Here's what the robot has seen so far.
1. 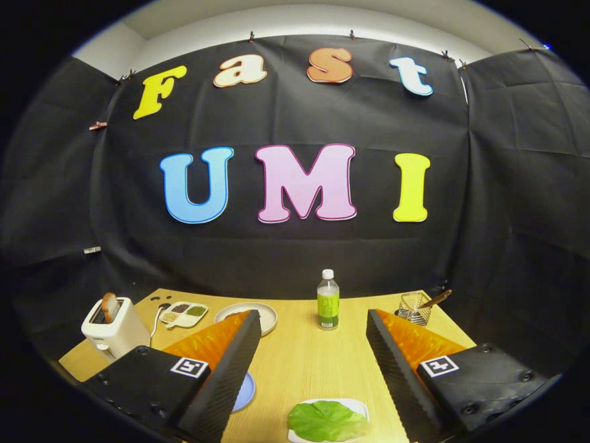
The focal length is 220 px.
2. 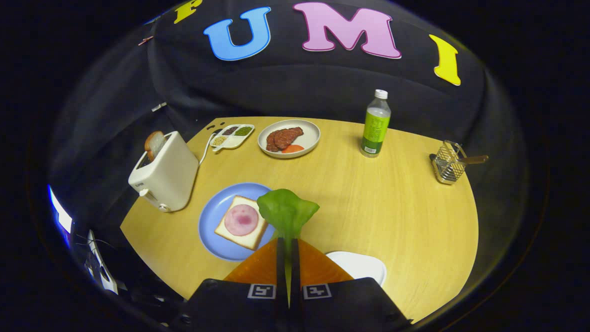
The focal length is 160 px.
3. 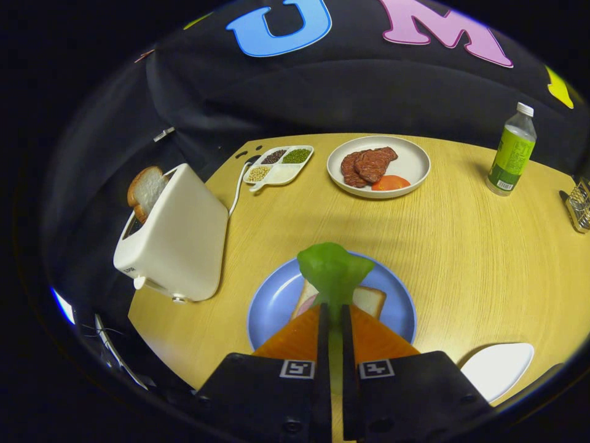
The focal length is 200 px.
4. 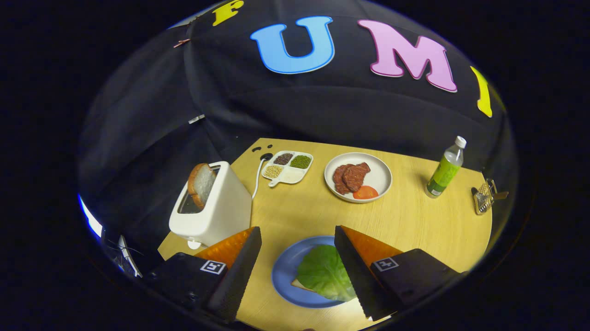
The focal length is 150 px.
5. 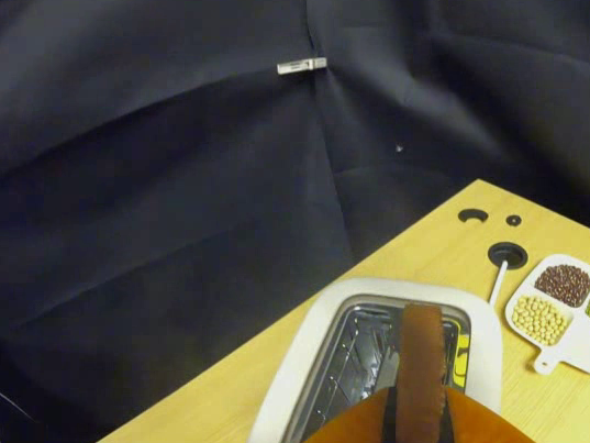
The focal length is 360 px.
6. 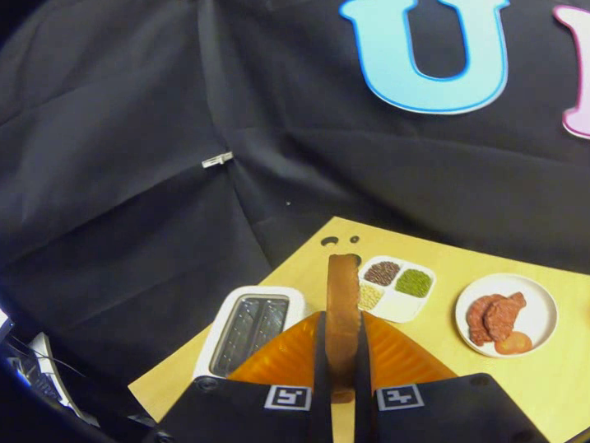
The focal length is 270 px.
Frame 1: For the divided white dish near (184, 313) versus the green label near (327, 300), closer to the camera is the green label.
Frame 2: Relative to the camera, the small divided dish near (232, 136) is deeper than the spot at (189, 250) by 30.0 cm.
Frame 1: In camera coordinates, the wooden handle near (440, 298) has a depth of 46.9 cm.
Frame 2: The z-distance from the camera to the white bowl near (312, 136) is 53.2 cm.
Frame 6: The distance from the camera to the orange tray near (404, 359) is 8.8 cm.
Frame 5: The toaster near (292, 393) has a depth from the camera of 17.4 cm.
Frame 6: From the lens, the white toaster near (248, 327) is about 33.1 cm away.
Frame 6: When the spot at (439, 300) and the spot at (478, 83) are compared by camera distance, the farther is the spot at (439, 300).
